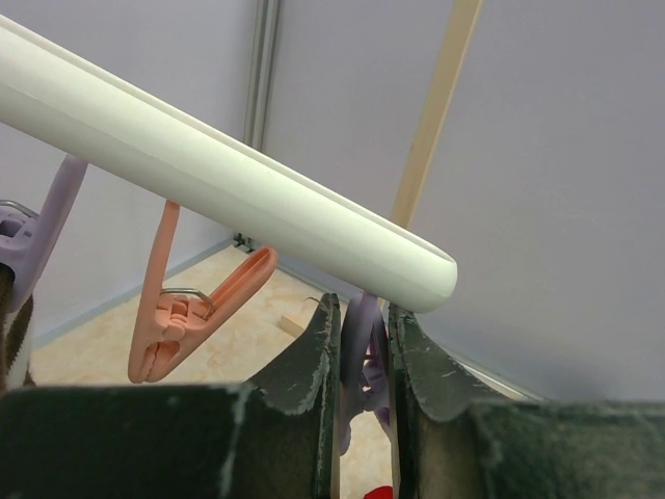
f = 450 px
Input: Where in the image can you see a lilac peg? If something is missing from the image, reply absent.
Output: 361,343
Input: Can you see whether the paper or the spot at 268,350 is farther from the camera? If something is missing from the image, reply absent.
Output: absent
Input: Where in the image can you see the salmon-orange peg? If something is missing from the image, reply absent.
Output: 190,300
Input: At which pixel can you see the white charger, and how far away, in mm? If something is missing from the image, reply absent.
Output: absent
